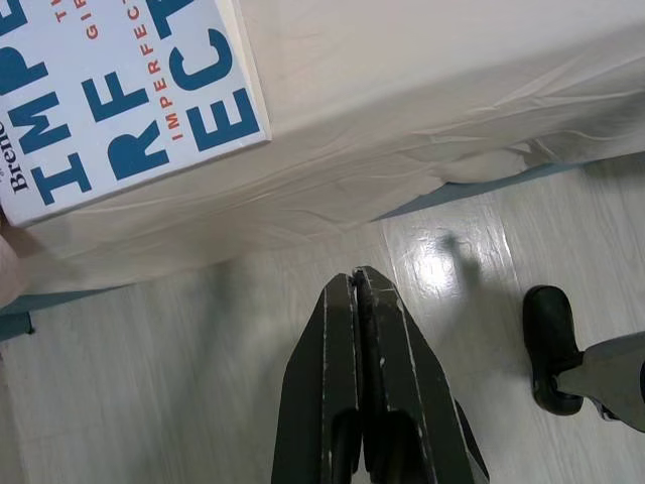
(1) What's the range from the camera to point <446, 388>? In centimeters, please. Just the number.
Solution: 6.8
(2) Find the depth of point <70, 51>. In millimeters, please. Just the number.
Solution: 239
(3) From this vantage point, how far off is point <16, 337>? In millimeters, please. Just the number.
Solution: 722
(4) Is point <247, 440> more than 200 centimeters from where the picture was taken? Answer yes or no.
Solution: No
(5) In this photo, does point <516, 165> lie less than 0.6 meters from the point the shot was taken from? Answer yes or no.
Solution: Yes
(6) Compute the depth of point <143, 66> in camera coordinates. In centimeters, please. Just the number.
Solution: 23.2
